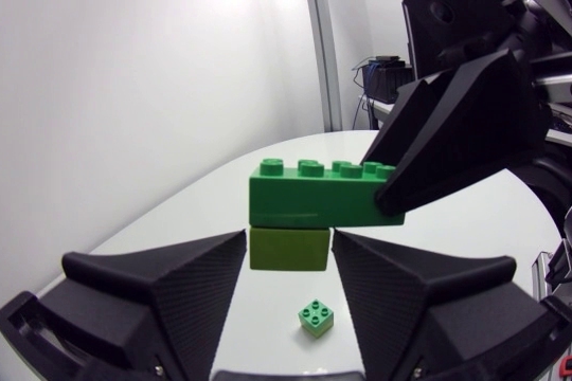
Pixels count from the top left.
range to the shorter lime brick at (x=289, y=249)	9cm
